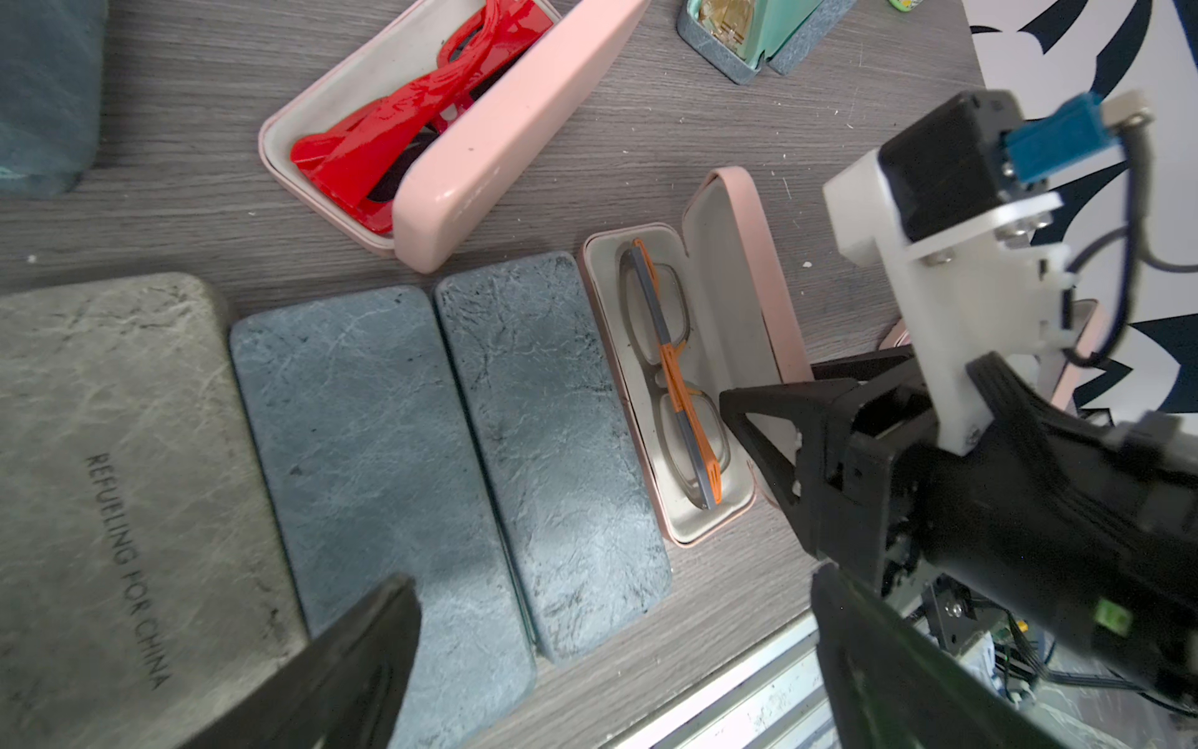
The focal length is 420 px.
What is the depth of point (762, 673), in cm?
24.9
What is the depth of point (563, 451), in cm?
18.0
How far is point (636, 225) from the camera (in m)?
0.257
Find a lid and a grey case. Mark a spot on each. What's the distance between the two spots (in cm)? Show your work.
Lid: at (455, 183), depth ≈ 13.3 cm
Grey case: at (518, 321), depth ≈ 18.1 cm
Difference across the image ≈ 3.8 cm
Depth difference = 18.1 - 13.3 = 4.8 cm
Distance = √(difference across the image² + depth difference²) = √(3.8² + 4.8²) = 6.1 cm
